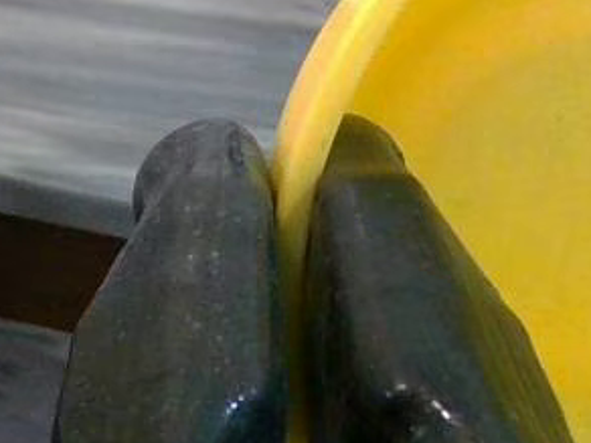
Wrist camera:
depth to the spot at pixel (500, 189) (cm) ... 12.9
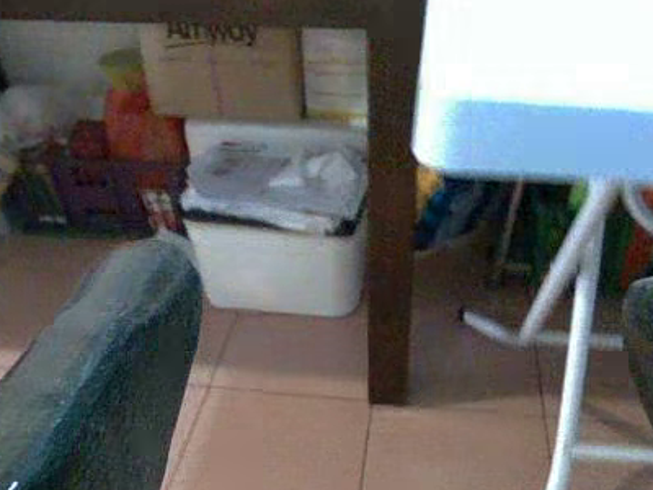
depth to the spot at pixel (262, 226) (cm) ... 113.9
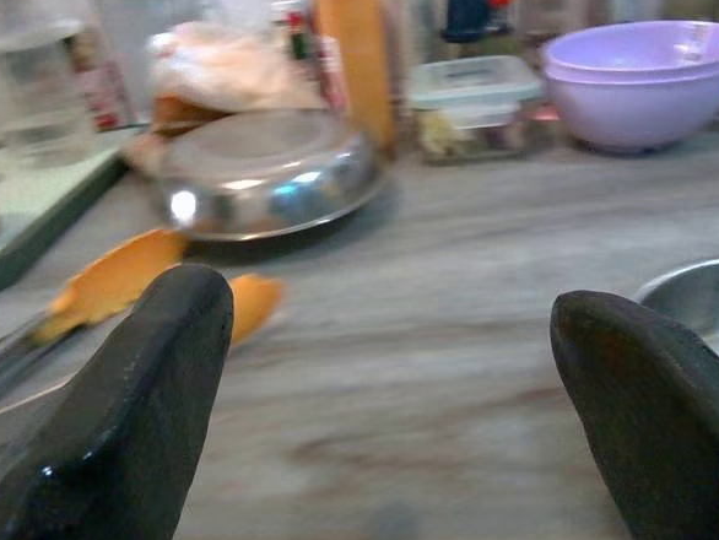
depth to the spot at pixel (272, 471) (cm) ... 17.9
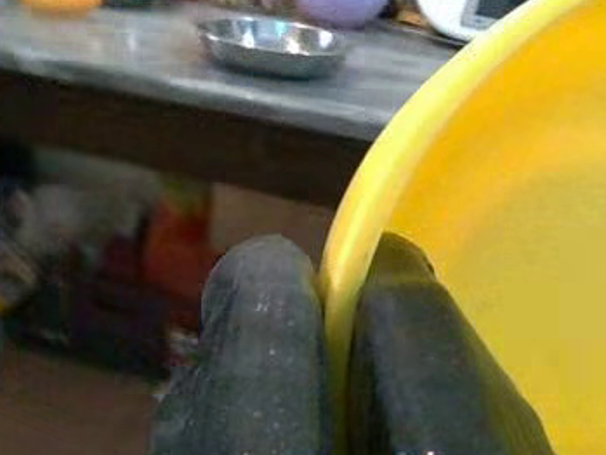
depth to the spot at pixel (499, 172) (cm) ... 12.4
